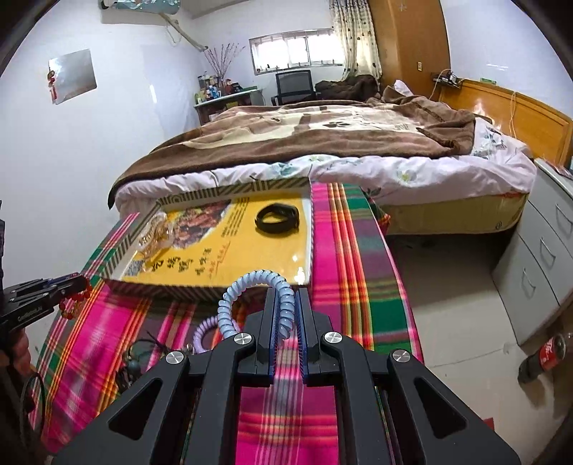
distance from camera to the point at (403, 225): 64 centimetres.
the point at (174, 116) camera depth: 184 centimetres.
estimated depth of the point at (110, 297): 27 centimetres.
viewer distance to the point at (379, 355): 7 centimetres.
